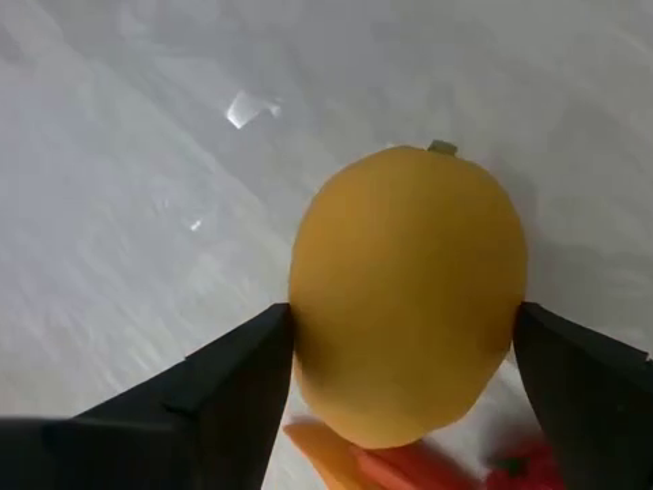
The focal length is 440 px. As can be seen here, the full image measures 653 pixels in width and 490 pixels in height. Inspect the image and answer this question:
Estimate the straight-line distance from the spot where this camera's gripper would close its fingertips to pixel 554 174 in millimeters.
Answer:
57

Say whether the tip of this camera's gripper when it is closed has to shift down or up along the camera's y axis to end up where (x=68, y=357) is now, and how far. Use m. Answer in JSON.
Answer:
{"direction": "down", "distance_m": 0.022}

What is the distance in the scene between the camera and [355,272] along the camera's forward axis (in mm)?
93

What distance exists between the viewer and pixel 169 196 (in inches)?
6.08

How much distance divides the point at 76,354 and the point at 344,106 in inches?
5.26

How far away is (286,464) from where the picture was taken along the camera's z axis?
147 millimetres

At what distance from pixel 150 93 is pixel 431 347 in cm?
12.5

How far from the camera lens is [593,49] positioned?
0.110m

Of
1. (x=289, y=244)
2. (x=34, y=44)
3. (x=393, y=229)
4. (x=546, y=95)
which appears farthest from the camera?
(x=34, y=44)

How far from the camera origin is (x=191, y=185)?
15.1cm

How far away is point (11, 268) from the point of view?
0.179 meters

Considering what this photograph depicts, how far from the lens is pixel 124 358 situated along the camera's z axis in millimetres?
165

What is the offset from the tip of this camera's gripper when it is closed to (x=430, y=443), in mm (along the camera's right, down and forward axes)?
(11, 40, 23)

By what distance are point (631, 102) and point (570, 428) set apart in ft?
0.277

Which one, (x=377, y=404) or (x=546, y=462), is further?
(x=546, y=462)

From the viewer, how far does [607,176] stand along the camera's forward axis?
11.0 cm

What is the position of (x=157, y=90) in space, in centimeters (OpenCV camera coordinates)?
(-5.6, -5.1, 15.3)

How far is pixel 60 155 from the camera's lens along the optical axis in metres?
0.168

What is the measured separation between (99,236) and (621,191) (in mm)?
168

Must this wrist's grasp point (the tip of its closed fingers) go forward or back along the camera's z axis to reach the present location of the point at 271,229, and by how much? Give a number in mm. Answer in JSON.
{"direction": "forward", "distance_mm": 35}

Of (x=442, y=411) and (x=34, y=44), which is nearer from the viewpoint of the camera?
(x=442, y=411)

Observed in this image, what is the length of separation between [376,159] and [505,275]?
0.040m

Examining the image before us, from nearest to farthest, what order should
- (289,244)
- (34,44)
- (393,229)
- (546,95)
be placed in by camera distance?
1. (393,229)
2. (546,95)
3. (289,244)
4. (34,44)

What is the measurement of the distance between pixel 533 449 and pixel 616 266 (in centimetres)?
5.8

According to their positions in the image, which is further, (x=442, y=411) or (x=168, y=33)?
(x=168, y=33)

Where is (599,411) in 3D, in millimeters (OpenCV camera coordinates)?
(47, 29, 72)

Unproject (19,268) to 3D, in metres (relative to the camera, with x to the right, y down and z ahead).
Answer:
(-0.115, 0.009, 0.178)
